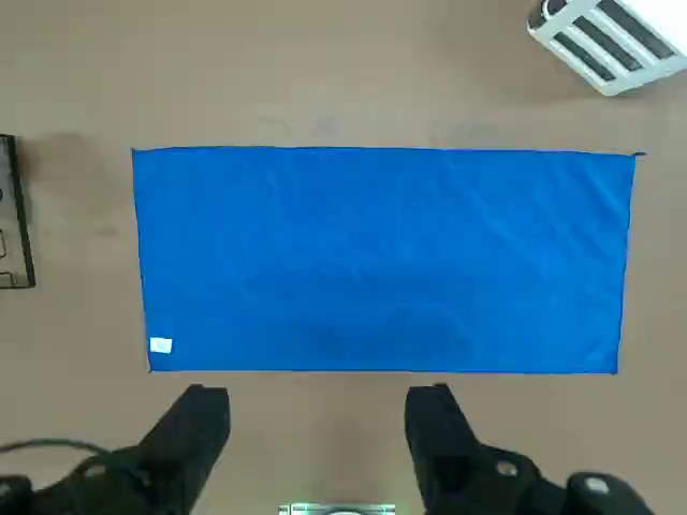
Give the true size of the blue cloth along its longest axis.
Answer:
74.3 centimeters.
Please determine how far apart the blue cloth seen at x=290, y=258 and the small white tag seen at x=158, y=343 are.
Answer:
25.2 centimeters.
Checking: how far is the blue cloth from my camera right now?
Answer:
62.8 centimeters.
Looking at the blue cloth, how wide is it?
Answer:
33.9 centimeters.
